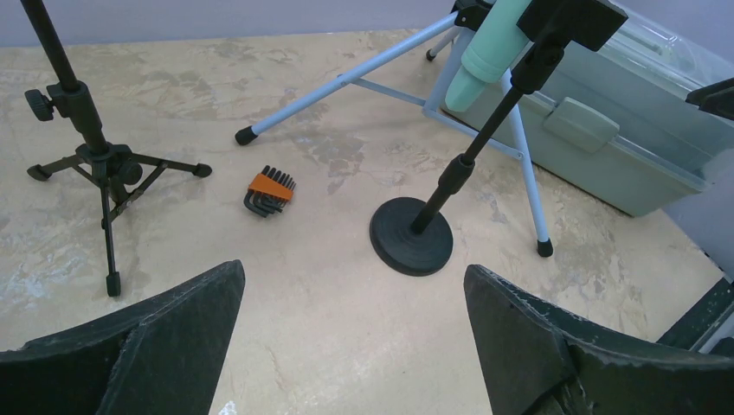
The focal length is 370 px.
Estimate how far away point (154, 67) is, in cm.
52.1
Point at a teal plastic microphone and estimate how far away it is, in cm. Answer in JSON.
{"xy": [500, 41], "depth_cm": 23.7}
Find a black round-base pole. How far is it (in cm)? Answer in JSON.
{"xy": [414, 252], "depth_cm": 45.1}
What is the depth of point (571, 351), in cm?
7.1
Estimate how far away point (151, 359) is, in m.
0.09
